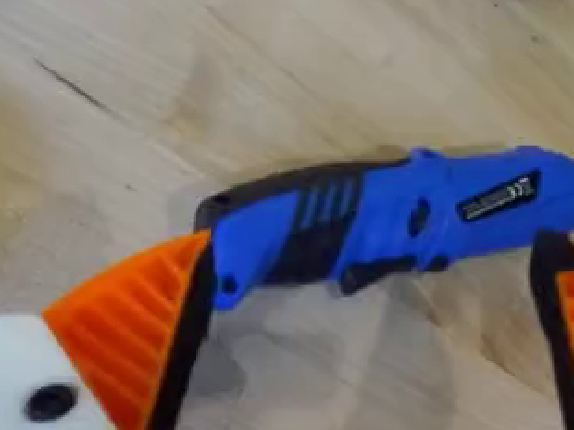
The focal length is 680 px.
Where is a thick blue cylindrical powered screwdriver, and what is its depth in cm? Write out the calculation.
Position in the image: (345, 223)
Endpoints: (397, 161), (415, 269)
Apparent size = √((415 − 397)² + (269 − 161)²) = 109 px
True size ≈ 4.6 cm
Depth = focal length × true size / apparent size = 680 × 4.6 / 109 = 28.7 cm
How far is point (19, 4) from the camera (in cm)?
26.3
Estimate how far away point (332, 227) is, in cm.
26.1
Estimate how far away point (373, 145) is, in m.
0.32
